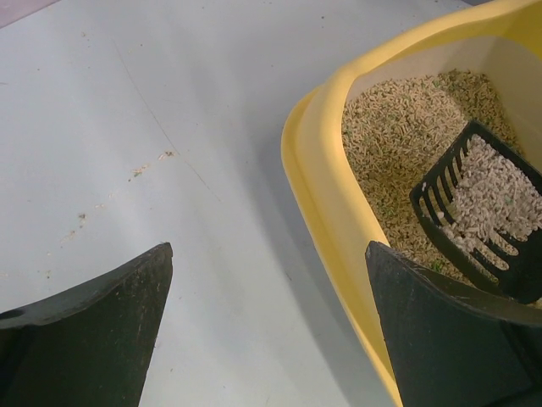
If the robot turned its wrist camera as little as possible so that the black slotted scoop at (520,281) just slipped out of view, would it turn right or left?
left
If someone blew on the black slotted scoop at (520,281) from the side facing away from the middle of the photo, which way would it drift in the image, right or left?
left
